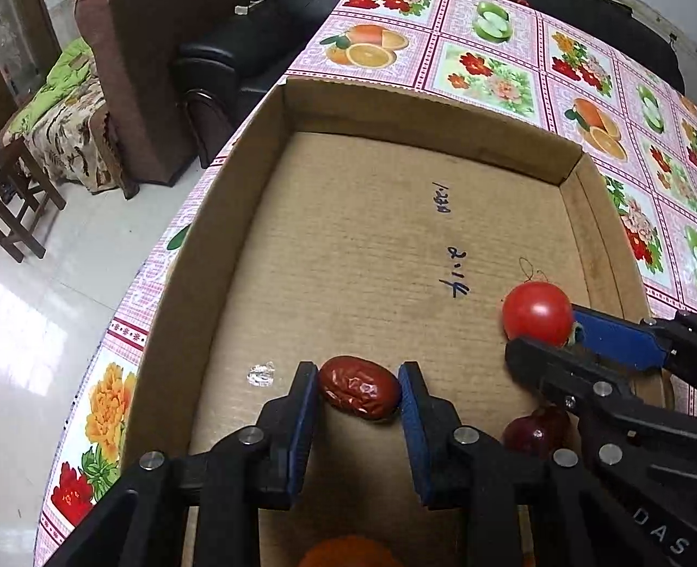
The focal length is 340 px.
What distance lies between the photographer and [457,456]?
0.073 metres

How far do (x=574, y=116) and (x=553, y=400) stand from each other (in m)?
0.294

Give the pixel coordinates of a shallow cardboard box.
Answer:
[428,109]

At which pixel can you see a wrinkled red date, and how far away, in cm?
(358, 389), 11.1 cm

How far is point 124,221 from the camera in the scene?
1.153 meters

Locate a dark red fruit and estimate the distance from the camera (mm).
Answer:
(534, 432), 100 mm

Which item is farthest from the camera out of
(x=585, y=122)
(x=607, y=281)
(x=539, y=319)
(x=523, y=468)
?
(x=585, y=122)

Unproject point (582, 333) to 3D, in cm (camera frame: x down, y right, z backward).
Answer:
(2.2, 10.5, -12.3)

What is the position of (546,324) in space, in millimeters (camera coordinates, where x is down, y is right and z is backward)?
(16, 79, -117)

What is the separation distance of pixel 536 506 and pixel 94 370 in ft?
0.616

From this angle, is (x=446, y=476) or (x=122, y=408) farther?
(x=122, y=408)

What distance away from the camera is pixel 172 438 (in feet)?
0.342

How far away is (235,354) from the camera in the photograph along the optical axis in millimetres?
133

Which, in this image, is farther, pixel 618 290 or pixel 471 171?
pixel 471 171

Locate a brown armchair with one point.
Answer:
(155, 48)

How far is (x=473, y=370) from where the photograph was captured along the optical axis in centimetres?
13.3

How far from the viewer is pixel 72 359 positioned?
2.897 feet

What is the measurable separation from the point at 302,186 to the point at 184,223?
7.1cm

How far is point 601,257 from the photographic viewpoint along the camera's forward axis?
0.153m

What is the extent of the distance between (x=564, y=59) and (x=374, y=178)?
330 millimetres

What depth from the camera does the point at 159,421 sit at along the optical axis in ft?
0.322
